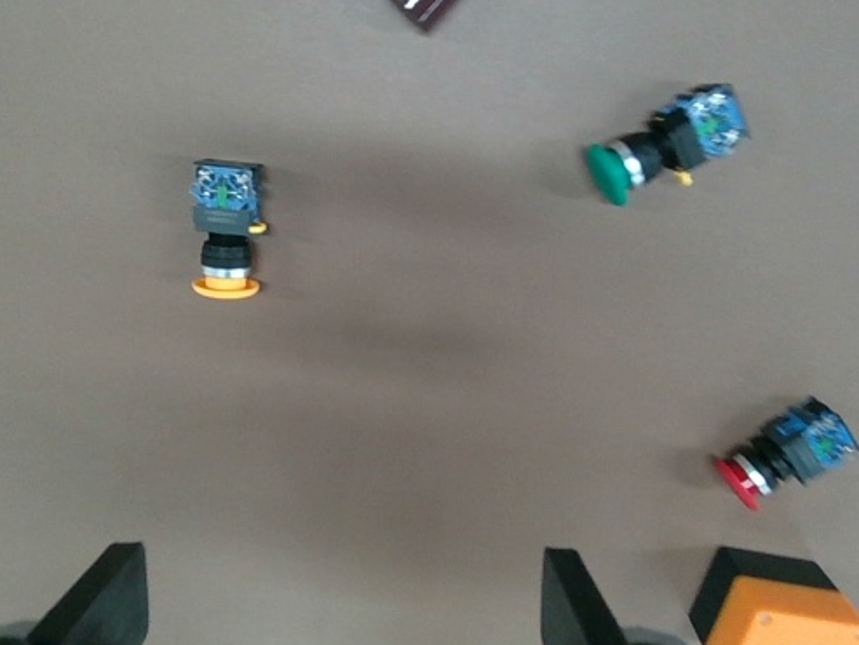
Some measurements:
gripper lateral delta to the orange box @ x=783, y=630: Right by 0.262 m
gripper lateral delta to the red button: Right by 0.263 m
the red button depth along approach from fingertips: 0.258 m
